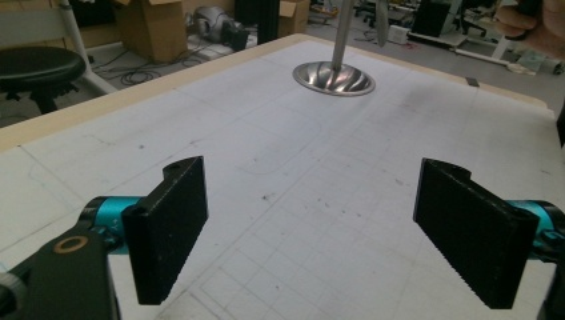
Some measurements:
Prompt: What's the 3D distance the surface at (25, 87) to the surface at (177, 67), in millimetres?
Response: 1281

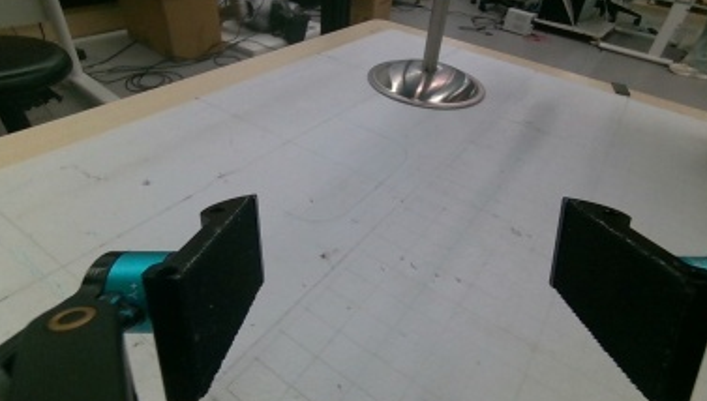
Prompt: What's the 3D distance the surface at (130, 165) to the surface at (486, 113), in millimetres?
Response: 367

